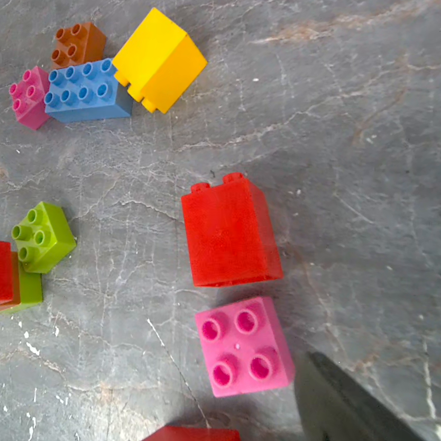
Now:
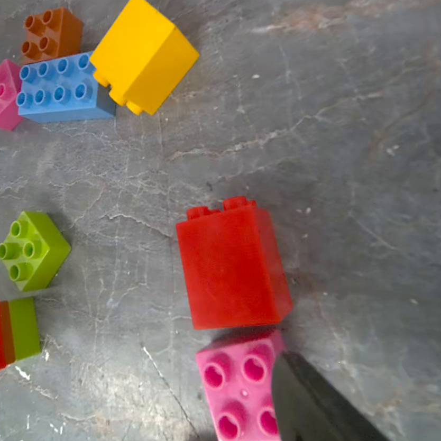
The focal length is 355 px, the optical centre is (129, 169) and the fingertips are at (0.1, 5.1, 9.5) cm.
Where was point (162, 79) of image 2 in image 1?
[175, 79]
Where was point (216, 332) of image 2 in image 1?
[214, 298]
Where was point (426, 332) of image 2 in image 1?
[399, 294]
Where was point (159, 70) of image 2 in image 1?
[173, 71]
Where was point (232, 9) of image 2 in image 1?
[237, 24]
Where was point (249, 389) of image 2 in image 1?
[241, 341]
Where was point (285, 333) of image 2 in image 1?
[277, 301]
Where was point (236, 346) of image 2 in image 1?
[231, 305]
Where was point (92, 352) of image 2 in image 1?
[100, 326]
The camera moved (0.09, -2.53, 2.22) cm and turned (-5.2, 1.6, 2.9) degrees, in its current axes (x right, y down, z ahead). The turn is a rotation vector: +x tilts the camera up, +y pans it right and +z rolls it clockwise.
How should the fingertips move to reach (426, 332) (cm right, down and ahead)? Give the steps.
Match in image 1: (399, 294)
Lens distortion: small
With the camera's turn undone = (399, 294) rotated by (5.2, -1.6, -2.9) degrees = (382, 244)
Disparity in y = 244 - 332 = -88 px
Pixels from centre = 244 - 169 = 75 px
Depth = (focal length * move down - pixels from centre * move ahead) / disparity = (355 * (-2.53) - 75 * 2.22) / (-88) = (-898.15 - 166.5) / (-88) = -1064.65 / (-88) = 12.1 cm
Right of the camera: about 10.2 cm
Down from the camera: about 5.1 cm
Offset = (right, down, depth) - fingertips = (10.2, 5.1, 12.1) - (0.1, 5.1, 9.5) = (10.1, 0.0, 2.6) cm
Between the fingers? no
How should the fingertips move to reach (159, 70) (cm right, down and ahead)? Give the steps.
Match in image 1: (173, 71)
Lens distortion: small
With the camera's turn undone = (173, 71) rotated by (5.2, -1.6, -2.9) degrees = (158, 34)
Disparity in y = 34 - 70 = -36 px
Pixels from centre = 34 - 169 = -135 px
Depth = (focal length * move down - pixels from centre * move ahead) / disparity = (355 * (-2.53) - (-135) * 2.22) / (-36) = (-898.15 - (-299.7)) / (-36) = -598.45 / (-36) = 16.6 cm
Right of the camera: about 1.4 cm
Down from the camera: about -4.4 cm
Offset = (right, down, depth) - fingertips = (1.4, -4.4, 16.6) - (0.1, 5.1, 9.5) = (1.3, -9.5, 7.1) cm
Between the fingers? no
